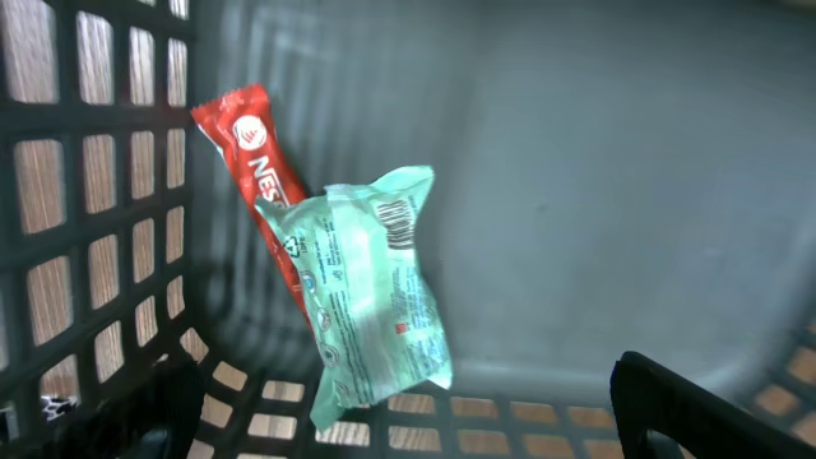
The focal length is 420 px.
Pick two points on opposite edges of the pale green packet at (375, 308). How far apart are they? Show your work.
Physical span ~ 10.8 cm
Edges: (343, 185), (397, 392)
Span in pixels = sqrt((397 - 343)**2 + (392 - 185)**2) = 214 px
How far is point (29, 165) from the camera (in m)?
0.109
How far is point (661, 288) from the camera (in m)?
0.249
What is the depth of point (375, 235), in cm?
18.4
